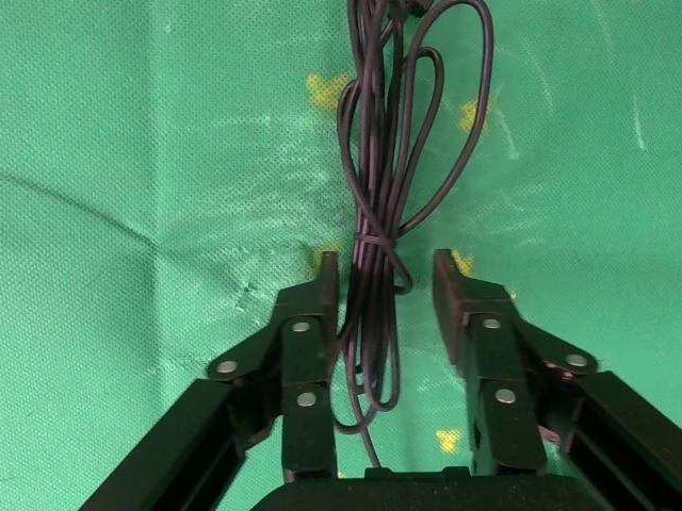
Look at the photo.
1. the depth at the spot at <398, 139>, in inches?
Around 6.2 in.
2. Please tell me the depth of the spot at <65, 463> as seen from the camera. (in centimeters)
Around 17.0 cm.
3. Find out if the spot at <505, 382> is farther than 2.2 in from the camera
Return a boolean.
True
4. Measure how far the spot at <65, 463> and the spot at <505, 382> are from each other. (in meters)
Around 0.160 m.
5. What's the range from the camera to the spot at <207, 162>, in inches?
Around 6.1 in.
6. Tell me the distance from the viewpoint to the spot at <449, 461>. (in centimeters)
Around 19.9 cm.
